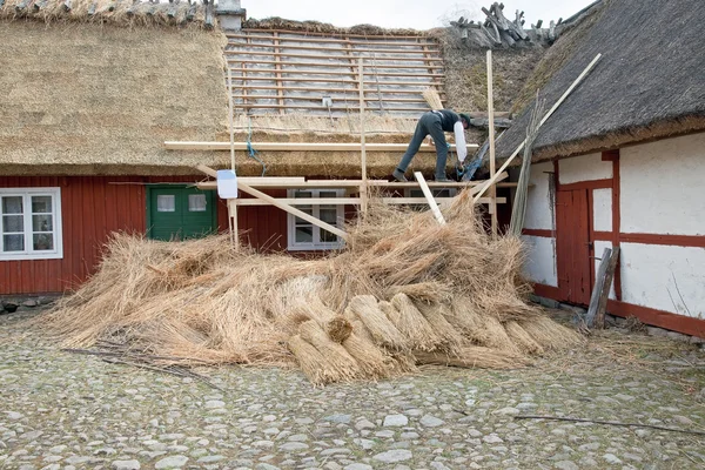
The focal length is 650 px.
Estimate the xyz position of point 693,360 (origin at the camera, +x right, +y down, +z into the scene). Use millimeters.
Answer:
(3099, 1136, 5945)

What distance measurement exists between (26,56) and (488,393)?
892cm

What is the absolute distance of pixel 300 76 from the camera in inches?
452

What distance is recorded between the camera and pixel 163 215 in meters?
10.2

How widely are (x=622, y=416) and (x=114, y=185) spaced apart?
8.01 metres

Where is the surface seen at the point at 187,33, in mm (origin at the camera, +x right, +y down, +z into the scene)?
(-2834, -3460, 11242)

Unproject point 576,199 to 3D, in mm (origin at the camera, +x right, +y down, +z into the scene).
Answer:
(2962, -474, 8664)

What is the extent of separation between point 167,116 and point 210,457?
23.1 ft

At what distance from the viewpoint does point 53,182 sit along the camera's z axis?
977 centimetres

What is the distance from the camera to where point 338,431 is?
4293mm

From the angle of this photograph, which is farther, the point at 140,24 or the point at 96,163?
the point at 140,24

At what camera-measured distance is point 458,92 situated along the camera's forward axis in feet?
37.8

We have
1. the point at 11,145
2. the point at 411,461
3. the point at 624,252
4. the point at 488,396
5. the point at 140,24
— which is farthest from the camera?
the point at 140,24

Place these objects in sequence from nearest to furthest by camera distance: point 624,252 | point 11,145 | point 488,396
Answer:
point 488,396 < point 624,252 < point 11,145

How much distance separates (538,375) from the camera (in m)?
5.58

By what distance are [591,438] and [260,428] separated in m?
2.13

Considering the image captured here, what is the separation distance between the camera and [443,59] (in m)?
12.2

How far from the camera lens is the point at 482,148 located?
10.1m

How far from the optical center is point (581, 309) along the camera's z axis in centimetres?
859

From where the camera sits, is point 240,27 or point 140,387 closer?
point 140,387

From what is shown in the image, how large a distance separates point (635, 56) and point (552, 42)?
469 centimetres

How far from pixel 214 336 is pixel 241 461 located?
113 inches

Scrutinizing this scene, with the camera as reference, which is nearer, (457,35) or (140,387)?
(140,387)
